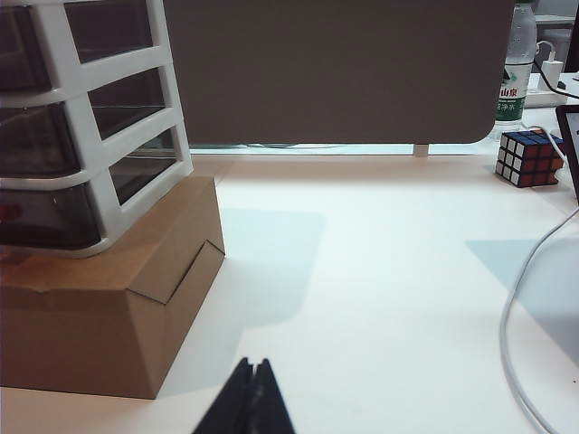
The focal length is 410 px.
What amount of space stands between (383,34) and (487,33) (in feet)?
0.461

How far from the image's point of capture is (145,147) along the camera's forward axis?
355mm

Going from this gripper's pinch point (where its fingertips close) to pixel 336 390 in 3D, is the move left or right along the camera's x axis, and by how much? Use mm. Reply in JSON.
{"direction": "right", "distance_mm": 37}

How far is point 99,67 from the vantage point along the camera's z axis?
10.33 inches

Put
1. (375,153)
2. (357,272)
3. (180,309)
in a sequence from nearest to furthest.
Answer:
(180,309) < (357,272) < (375,153)

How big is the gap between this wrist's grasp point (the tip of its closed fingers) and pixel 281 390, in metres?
0.199

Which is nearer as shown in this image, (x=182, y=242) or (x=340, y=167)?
(x=182, y=242)

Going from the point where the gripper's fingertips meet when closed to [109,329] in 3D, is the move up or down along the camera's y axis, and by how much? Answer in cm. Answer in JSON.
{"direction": "down", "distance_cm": 3.2}

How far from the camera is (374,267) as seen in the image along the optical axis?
398 millimetres

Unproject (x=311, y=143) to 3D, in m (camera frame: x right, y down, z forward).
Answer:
(0.028, -0.119, 0.676)

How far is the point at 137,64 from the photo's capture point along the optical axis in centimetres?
30.3

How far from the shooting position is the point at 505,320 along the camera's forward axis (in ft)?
1.068

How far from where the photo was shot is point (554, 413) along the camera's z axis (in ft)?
0.827

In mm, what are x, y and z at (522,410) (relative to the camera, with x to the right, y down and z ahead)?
(141, 121, 256)

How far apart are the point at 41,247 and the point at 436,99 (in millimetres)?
550

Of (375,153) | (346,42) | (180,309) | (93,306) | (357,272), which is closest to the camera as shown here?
(93,306)

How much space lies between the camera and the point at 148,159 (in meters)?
0.359

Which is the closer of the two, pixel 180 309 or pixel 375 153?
pixel 180 309

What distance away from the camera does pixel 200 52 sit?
0.629m

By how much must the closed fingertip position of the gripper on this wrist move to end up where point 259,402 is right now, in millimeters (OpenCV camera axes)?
(2, 1, -11)

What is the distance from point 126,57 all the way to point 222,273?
20.5cm

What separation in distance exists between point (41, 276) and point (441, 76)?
22.13 inches

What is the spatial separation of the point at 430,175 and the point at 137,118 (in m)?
0.414

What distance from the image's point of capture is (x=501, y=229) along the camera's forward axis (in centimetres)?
45.2

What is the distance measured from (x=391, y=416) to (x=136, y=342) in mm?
164

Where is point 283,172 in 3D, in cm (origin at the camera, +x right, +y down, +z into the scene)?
(-1.7, -6.6, 62.6)
